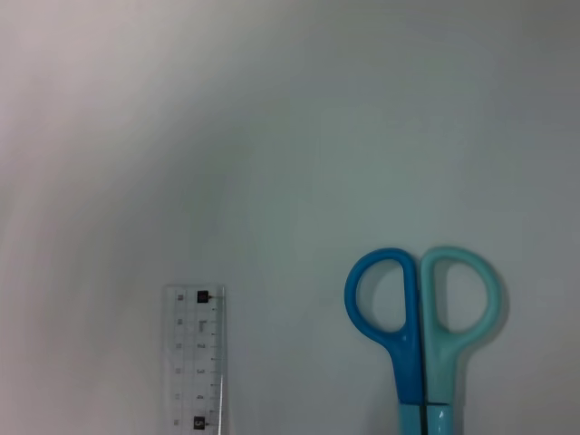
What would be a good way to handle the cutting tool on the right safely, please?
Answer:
Hold the handles, keeping blades closed
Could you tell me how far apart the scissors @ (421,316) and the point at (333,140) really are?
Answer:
75 millimetres
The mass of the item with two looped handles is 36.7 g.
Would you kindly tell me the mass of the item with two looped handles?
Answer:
Its mass is 36.7 g.
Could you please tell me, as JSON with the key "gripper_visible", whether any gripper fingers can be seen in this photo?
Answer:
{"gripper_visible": false}
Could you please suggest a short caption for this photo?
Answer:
Ruler and scissors on a pale surface
